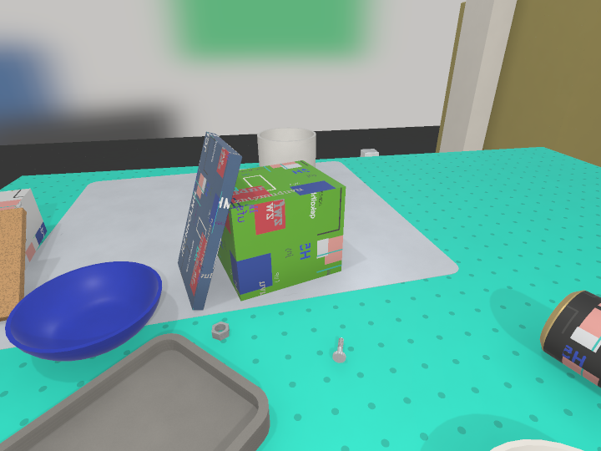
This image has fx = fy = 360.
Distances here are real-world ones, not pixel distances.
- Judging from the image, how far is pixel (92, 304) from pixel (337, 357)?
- approximately 21.7 centimetres
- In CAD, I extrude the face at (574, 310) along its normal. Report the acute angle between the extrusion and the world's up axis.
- approximately 34 degrees
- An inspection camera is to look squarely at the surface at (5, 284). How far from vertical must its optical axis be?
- approximately 36 degrees
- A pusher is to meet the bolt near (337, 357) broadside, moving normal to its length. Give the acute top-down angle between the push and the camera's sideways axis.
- approximately 11 degrees
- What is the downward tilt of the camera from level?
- approximately 28 degrees
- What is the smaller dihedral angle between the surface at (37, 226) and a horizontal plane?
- approximately 90 degrees
